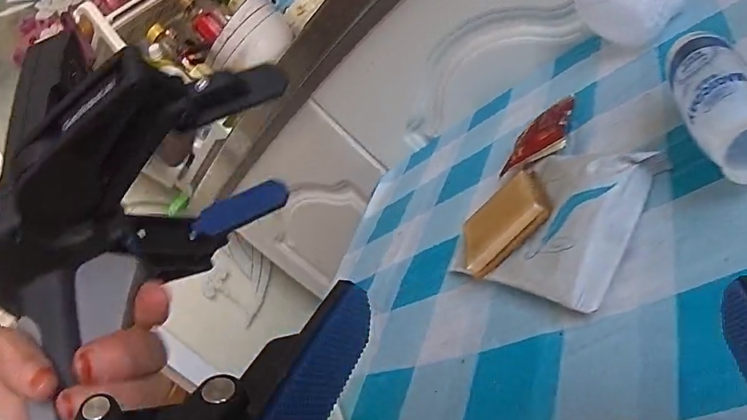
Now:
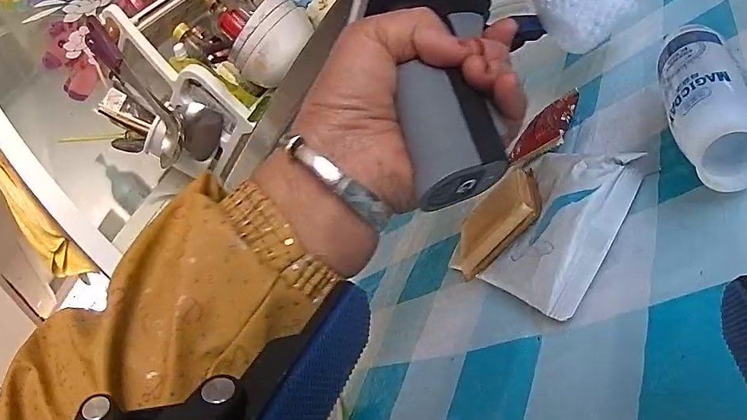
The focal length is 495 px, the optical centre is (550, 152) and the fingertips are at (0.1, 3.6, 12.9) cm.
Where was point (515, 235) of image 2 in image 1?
[526, 234]
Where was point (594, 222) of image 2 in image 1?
[612, 217]
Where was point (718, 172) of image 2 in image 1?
[740, 165]
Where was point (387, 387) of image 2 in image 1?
[389, 394]
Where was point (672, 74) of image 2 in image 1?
[688, 75]
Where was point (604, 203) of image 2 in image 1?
[620, 199]
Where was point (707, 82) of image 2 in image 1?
[726, 81]
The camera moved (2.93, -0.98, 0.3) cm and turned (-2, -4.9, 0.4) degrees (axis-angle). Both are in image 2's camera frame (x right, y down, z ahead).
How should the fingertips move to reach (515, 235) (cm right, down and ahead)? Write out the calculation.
Match in image 1: (526, 234)
Lens distortion: small
Without the rotation = (526, 234) rotated by (2, 4.9, -0.4) degrees = (569, 216)
Parallax in x = 569 − 515 = 54 px
Pixels from centre = 569 − 550 = 19 px
Depth = (focal length × move right − pixels from centre × move ahead) ÷ parallax = (495 × 2.93 − 19 × 0.3) ÷ 54 = (1450.35 − 5.7) ÷ 54 = 1444.65 ÷ 54 = 26.8 cm
Right of the camera = (x − centre x) × depth ÷ focal length = (515 − 550) × 26.8 ÷ 495 = -1.9 cm
Down from the camera = (y − centre y) × depth ÷ focal length = (235 − 152) × 26.8 ÷ 495 = 4.5 cm
Offset = (right, down, depth) − fingertips = (-1.9, 4.5, 26.8) − (0.1, 3.6, 12.9) = (-2.0, 0.9, 13.9) cm
Between the fingers? no
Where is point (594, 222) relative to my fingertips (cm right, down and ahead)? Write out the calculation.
Match in image 1: (612, 217)
Lens distortion: small
Without the rotation = (612, 217) rotated by (2, 4.9, -0.4) degrees = (656, 200)
Parallax in x = 656 − 594 = 62 px
Pixels from centre = 656 − 550 = 106 px
Depth = (focal length × move right − pixels from centre × move ahead) ÷ parallax = (495 × 2.93 − 106 × 0.3) ÷ 62 = (1450.35 − 31.8) ÷ 62 = 1418.55 ÷ 62 = 22.9 cm
Right of the camera = (x − centre x) × depth ÷ focal length = (594 − 550) × 22.9 ÷ 495 = 2.0 cm
Down from the camera = (y − centre y) × depth ÷ focal length = (222 − 152) × 22.9 ÷ 495 = 3.2 cm
Offset = (right, down, depth) − fingertips = (2.0, 3.2, 22.9) − (0.1, 3.6, 12.9) = (1.9, -0.4, 10.0) cm
Between the fingers? no
